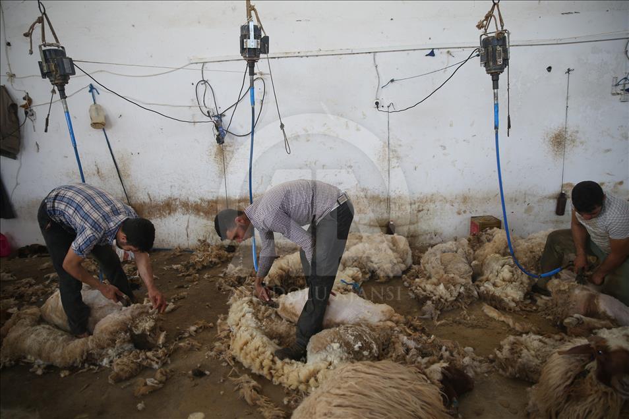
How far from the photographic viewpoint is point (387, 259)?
392 centimetres

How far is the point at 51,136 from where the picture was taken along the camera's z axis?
197 inches

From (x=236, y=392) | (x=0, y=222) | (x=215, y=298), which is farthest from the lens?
(x=0, y=222)

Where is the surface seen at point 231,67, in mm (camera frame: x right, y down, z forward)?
(-1037, -1780, 4488)

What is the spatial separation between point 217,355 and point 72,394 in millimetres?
973

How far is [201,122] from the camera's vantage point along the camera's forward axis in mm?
4688

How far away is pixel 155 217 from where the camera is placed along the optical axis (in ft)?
16.7

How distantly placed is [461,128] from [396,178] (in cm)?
98

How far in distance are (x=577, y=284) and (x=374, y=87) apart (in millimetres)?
2917

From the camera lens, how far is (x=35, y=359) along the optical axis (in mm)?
2742

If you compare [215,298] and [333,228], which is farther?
[215,298]

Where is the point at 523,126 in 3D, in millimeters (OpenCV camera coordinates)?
(2535, -1005, 4352)

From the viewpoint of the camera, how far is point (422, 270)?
3.95m

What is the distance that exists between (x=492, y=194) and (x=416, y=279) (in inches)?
66.2

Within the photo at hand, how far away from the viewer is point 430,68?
4.28m

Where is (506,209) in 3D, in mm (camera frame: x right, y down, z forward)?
(2486, -4, 4633)

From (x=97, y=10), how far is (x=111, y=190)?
91.5 inches

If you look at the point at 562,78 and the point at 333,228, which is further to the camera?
the point at 562,78

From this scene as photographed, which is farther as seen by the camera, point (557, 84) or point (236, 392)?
point (557, 84)

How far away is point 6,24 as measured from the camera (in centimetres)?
484

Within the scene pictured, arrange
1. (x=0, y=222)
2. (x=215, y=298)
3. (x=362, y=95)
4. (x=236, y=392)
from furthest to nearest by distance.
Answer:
(x=0, y=222) > (x=362, y=95) > (x=215, y=298) > (x=236, y=392)

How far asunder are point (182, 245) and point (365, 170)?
2.82 meters

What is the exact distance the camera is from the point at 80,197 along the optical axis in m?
2.62
